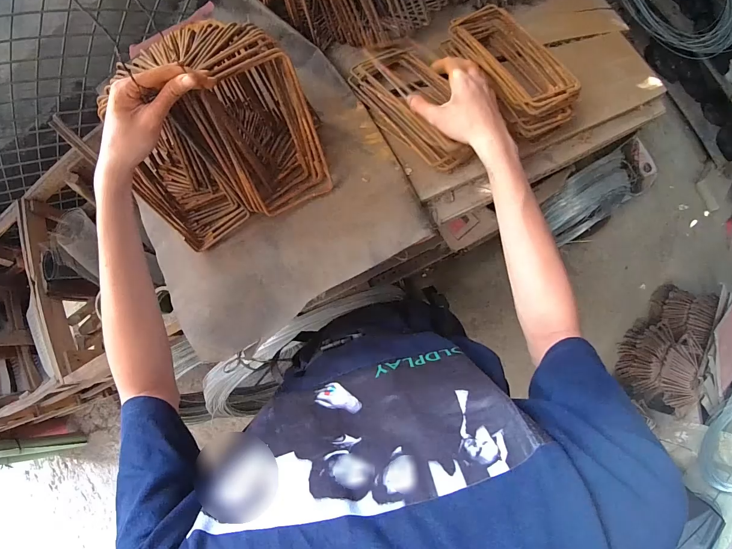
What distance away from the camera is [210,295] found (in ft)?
1.54

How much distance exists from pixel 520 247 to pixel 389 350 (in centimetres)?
18.1

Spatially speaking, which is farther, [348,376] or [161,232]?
[161,232]

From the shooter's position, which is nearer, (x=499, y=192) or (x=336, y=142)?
(x=499, y=192)

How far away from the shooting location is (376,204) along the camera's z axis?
468 mm

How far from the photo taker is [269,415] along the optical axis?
335 mm

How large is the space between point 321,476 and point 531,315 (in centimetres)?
27.9

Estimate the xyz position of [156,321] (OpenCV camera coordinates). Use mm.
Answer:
(-215, 51, 336)

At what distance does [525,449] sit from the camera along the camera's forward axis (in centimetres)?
19.4

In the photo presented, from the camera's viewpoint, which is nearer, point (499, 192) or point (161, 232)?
point (499, 192)

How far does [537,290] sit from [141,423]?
417 millimetres

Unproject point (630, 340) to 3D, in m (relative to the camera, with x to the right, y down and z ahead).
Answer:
(1.240, 0.319, 1.376)

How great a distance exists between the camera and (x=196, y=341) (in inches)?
18.54

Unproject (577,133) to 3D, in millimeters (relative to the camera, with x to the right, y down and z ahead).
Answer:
(353, -221, 502)

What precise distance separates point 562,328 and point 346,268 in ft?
0.88

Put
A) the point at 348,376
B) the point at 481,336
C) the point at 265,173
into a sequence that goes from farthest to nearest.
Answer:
the point at 481,336 → the point at 265,173 → the point at 348,376

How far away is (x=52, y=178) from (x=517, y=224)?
1.12 metres

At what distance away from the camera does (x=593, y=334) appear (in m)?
1.45

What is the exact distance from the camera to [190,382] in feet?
4.93

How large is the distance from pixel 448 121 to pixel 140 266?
14.13 inches

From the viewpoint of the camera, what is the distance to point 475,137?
36.7 centimetres

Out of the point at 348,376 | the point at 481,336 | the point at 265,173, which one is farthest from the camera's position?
the point at 481,336

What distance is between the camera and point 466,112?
370 mm
